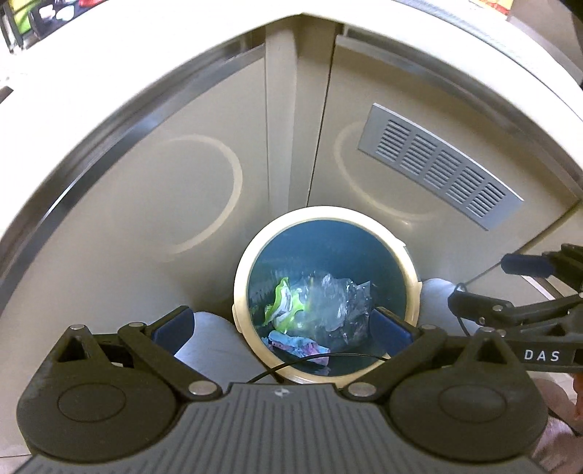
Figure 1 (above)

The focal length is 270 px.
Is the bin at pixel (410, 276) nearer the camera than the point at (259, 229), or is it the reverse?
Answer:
The bin at pixel (410, 276)
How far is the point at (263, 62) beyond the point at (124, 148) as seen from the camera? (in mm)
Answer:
77 mm
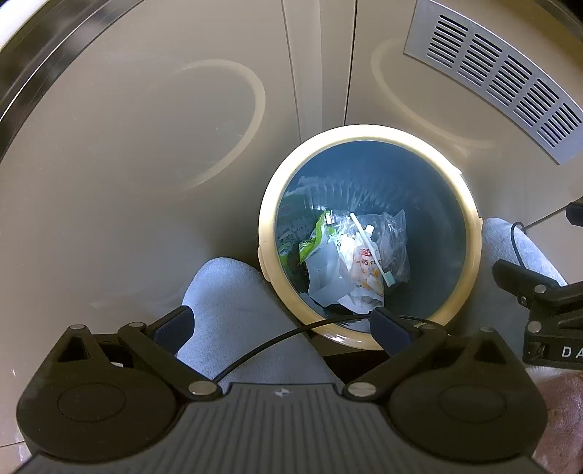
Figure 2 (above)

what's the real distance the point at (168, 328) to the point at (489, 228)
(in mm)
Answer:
425 mm
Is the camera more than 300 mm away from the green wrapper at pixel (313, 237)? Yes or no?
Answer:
Yes
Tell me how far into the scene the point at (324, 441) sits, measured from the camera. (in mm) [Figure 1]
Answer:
43 mm
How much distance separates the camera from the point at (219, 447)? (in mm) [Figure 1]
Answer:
40 mm
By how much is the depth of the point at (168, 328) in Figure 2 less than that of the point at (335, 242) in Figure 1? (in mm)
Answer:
390 mm
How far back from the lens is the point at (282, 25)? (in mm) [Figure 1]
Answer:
221 mm
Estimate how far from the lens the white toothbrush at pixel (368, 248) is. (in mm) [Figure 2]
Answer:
488 mm
